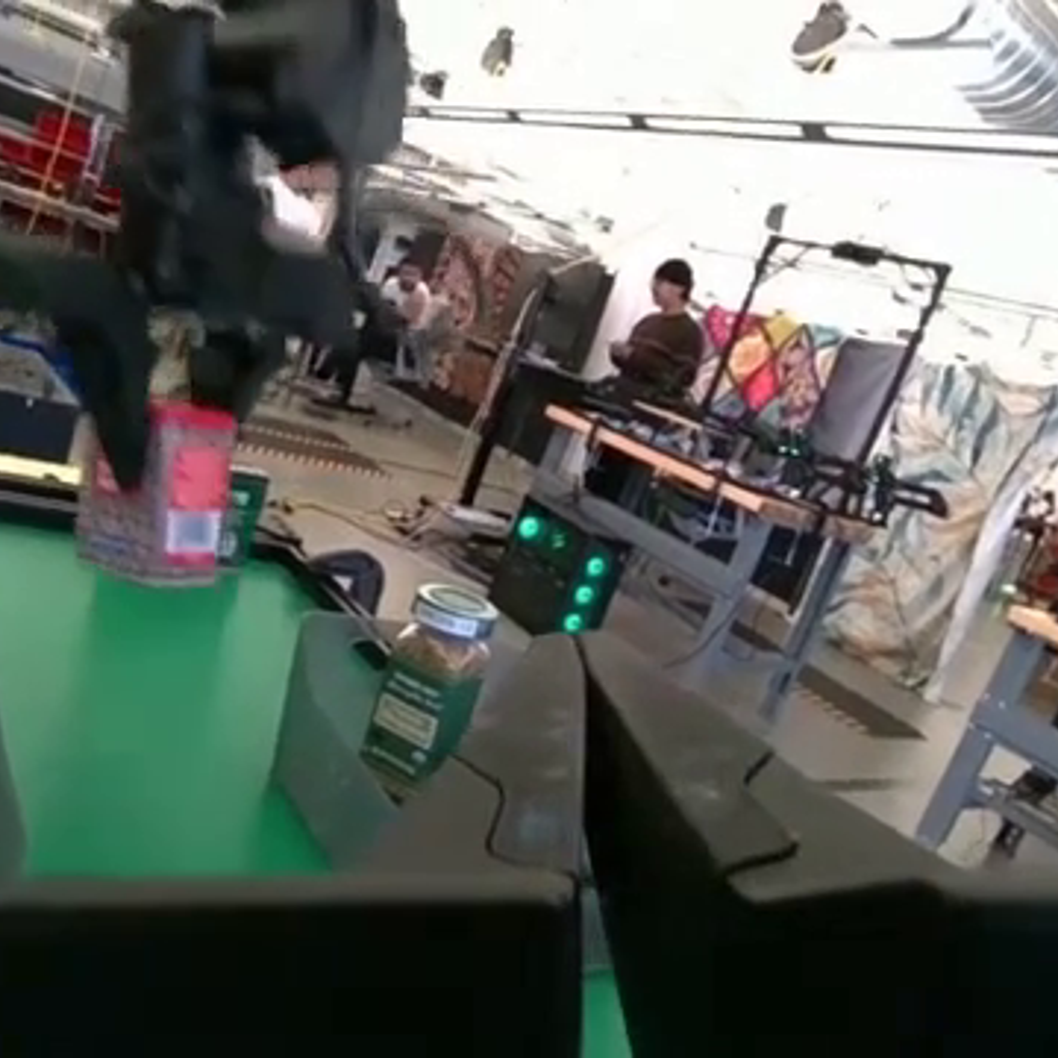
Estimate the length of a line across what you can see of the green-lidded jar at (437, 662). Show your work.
True size ≈ 10.6 cm
Edge pixels: (405, 780), (459, 587)
Size in the image = √((459 - 405)² + (780 - 587)²) = 200 px
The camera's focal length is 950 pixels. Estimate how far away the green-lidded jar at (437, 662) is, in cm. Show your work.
Distance = focal length × true size / size in the image = 950 × 10.6 / 200 = 50.4 cm
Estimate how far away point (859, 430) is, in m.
3.44
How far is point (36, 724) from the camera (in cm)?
47.9
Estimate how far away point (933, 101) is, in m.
4.23
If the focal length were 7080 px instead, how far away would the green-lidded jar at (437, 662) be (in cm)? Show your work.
Distance = focal length × true size / size in the image = 7080 × 10.6 / 200 = 375.2 cm
